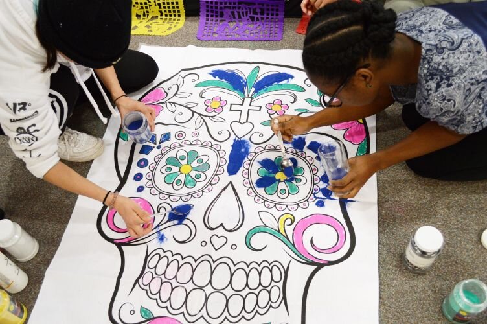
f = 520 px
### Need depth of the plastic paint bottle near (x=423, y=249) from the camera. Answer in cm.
about 122.4 centimeters

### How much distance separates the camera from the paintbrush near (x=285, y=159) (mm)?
about 1486 millimeters

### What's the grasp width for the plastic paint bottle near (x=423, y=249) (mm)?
about 72 millimeters

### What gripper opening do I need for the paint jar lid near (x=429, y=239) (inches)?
about 2.8 inches

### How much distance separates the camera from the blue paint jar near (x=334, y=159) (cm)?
about 151.9 centimeters

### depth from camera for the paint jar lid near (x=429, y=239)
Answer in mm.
about 1222 millimeters

